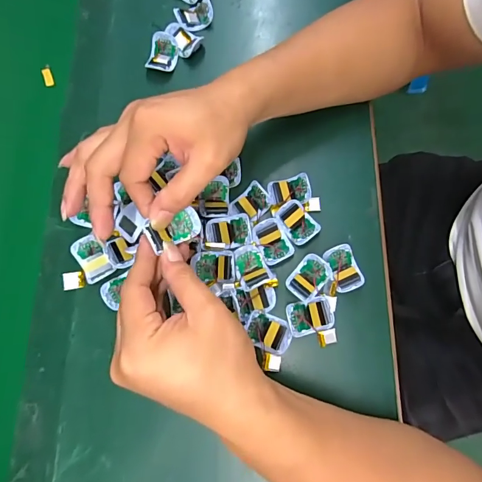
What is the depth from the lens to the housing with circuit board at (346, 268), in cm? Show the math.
Opposite edges: (334, 246), (353, 290)
Physical size across the view ~ 4.6 cm
Size in pixels = sqrt((353 - 334)**2 + (290 - 246)**2) = 48 px
Focal length ~ 390 px
Depth = focal length * physical size / size in pixels = 390 * 4.6 / 48 = 37.4 cm
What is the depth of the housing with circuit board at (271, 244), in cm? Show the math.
Opposite edges: (261, 220), (282, 261)
Physical size across the view ~ 4.4 cm
Size in pixels = sqrt((282 - 261)**2 + (261 - 220)**2) = 46 px
Depth = focal length * physical size / size in pixels = 390 * 4.4 / 46 = 37.3 cm
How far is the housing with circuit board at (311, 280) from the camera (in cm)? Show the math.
Opposite edges: (324, 260), (294, 295)
Physical size across the view ~ 4.4 cm
Size in pixels = sqrt((324 - 294)**2 + (295 - 260)**2) = 46 px
Depth = focal length * physical size / size in pixels = 390 * 4.4 / 46 = 37.3 cm
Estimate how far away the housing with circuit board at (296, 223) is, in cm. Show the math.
Opposite edges: (282, 205), (311, 239)
Physical size across the view ~ 4.4 cm
Size in pixels = sqrt((311 - 282)**2 + (239 - 205)**2) = 45 px
Depth = focal length * physical size / size in pixels = 390 * 4.4 / 45 = 38.1 cm
